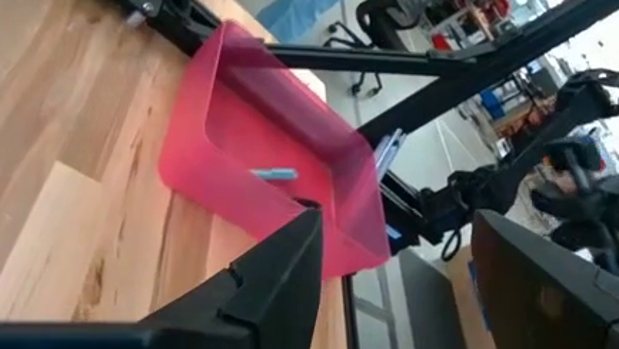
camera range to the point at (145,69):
459 millimeters.
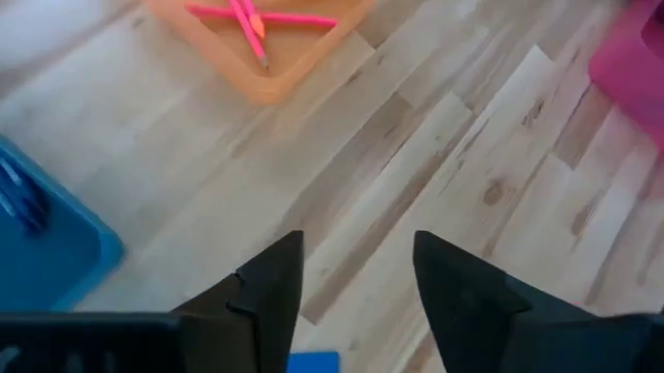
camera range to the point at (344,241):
315 millimeters.
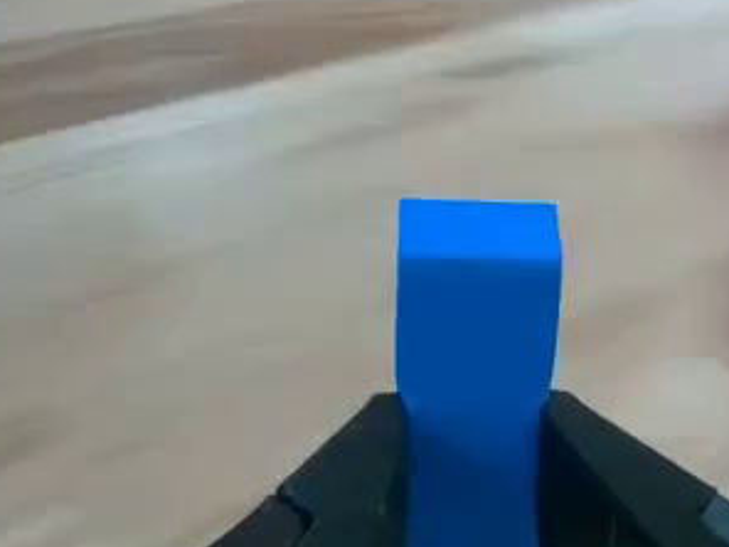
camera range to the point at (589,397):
244 millimeters.
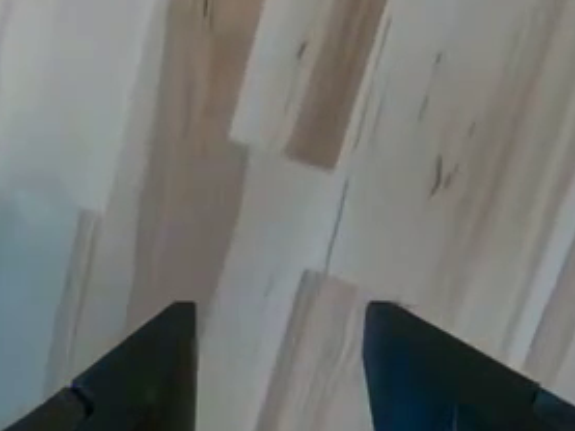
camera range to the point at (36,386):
307 millimeters.
